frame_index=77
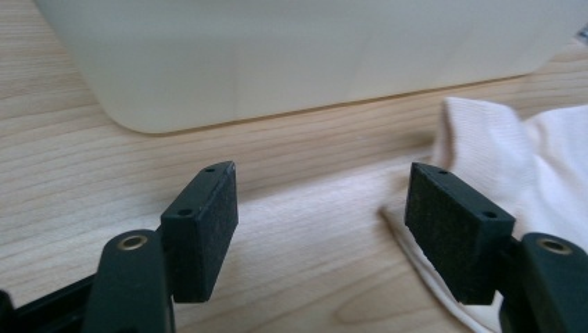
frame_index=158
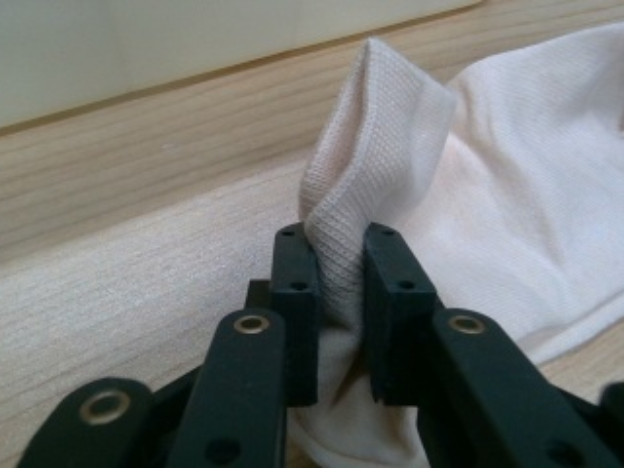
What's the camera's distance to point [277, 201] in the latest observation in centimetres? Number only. 12.5
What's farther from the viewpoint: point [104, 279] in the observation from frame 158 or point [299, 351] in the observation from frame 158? point [104, 279] in the observation from frame 158
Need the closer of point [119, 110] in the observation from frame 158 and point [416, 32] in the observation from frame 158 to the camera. point [119, 110] in the observation from frame 158
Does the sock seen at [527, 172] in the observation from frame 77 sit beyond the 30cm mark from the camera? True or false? False
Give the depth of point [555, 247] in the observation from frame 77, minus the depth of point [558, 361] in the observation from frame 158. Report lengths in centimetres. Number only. -4.0
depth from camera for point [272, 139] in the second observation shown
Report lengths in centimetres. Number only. 13.6
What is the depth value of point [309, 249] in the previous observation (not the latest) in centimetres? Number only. 12.1
